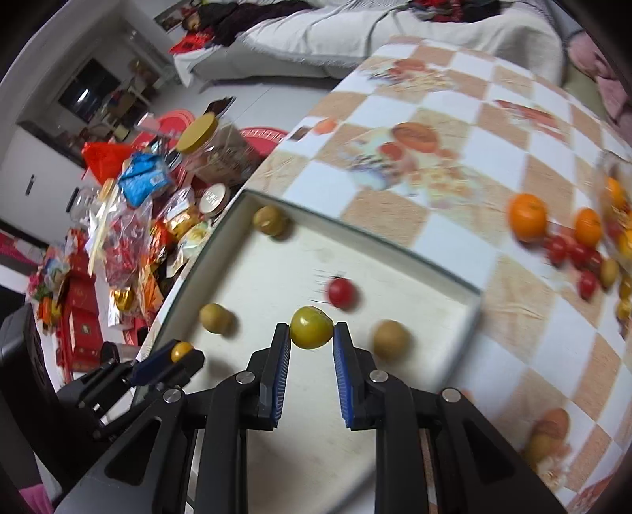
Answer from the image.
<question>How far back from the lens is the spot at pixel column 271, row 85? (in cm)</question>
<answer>134.9 cm.</answer>
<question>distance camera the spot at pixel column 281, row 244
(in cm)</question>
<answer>21.2 cm.</answer>
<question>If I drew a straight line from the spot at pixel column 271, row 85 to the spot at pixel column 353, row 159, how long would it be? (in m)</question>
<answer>1.683 m.</answer>
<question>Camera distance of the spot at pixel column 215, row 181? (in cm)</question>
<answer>48.5 cm.</answer>
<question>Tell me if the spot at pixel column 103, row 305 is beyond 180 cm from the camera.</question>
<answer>No.</answer>
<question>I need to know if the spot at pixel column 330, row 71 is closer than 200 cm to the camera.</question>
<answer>Yes.</answer>
